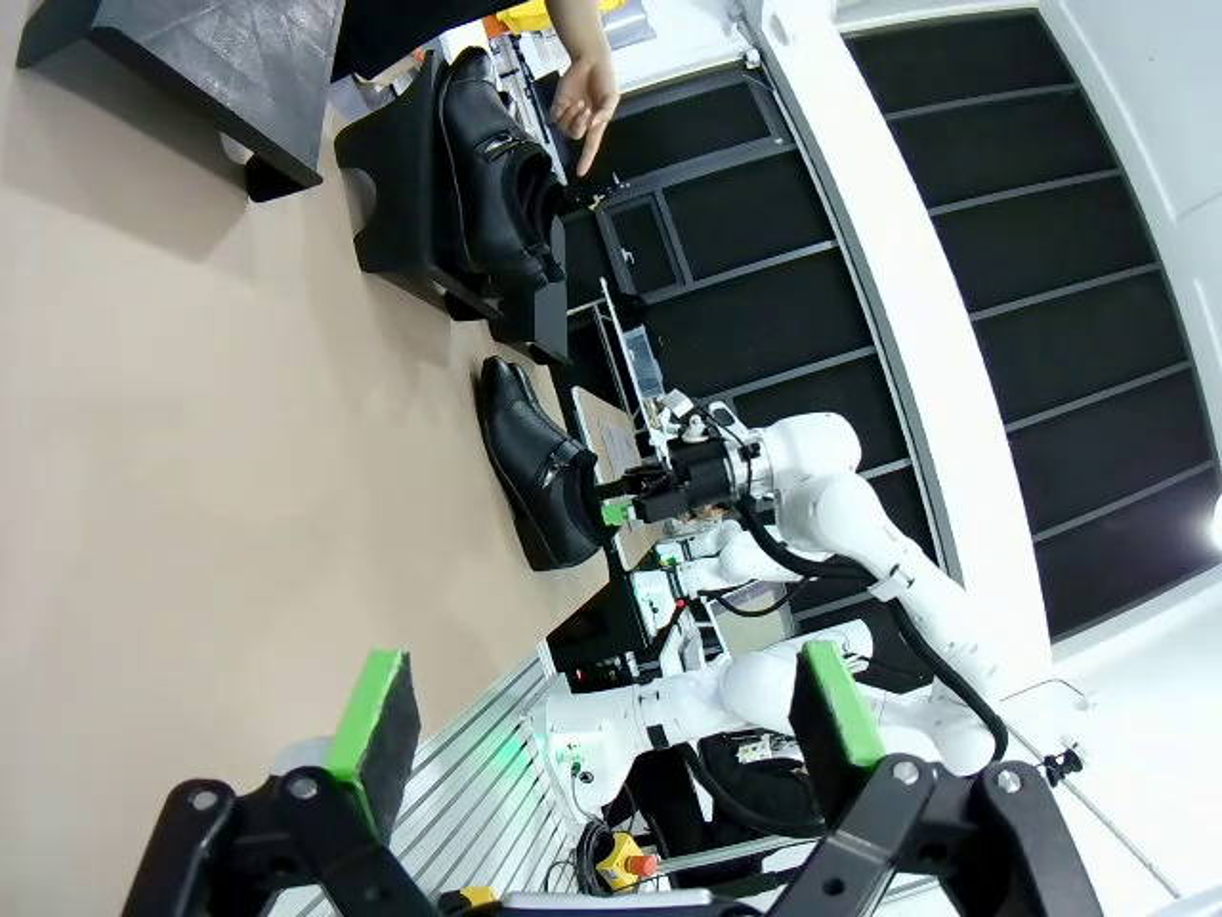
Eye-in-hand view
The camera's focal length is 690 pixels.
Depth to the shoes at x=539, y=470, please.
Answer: 79.5 centimeters
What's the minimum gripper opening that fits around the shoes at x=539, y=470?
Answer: 11.1 centimeters
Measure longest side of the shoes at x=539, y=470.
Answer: 25.9 centimeters
